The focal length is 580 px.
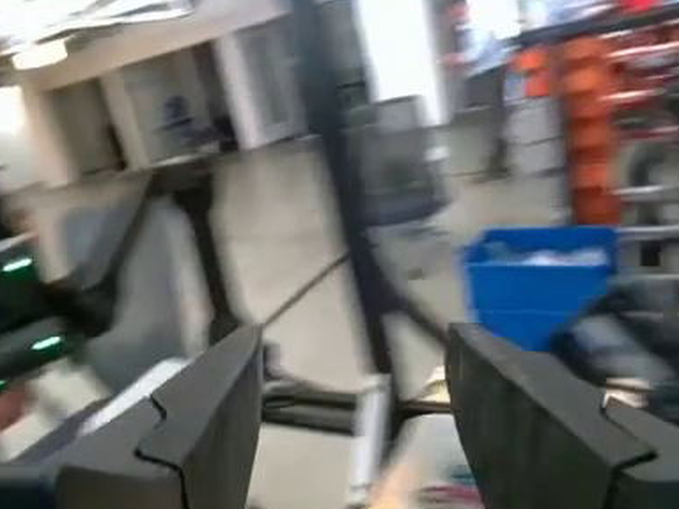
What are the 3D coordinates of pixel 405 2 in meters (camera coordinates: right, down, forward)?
(0.489, -1.916, 4.374)

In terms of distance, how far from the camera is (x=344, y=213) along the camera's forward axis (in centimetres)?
66.1

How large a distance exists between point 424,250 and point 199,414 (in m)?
3.637

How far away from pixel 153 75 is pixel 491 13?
3090 millimetres

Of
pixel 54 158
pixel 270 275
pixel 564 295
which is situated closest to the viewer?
pixel 564 295

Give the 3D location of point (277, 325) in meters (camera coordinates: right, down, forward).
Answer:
(-0.372, 0.417, 3.358)

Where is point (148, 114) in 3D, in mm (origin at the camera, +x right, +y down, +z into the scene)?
(-1824, -1328, 5291)

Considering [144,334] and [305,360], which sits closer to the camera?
[144,334]

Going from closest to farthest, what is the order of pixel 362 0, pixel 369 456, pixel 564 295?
pixel 369 456, pixel 564 295, pixel 362 0

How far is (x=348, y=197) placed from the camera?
656 millimetres

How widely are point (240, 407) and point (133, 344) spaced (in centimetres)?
148.7

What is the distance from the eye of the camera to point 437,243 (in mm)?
3677

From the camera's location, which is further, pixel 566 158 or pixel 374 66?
pixel 374 66

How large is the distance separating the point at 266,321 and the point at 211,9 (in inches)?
129.61

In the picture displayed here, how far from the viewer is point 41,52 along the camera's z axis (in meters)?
4.719

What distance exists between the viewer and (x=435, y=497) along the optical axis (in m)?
0.650

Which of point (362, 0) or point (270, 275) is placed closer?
point (270, 275)

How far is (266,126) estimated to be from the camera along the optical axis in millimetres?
5629

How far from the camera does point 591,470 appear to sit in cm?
6.4

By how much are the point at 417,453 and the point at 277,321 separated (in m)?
2.805

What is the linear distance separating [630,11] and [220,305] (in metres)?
2.028

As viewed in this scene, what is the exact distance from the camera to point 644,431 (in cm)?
6.7

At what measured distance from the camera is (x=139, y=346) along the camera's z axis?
4.737 ft
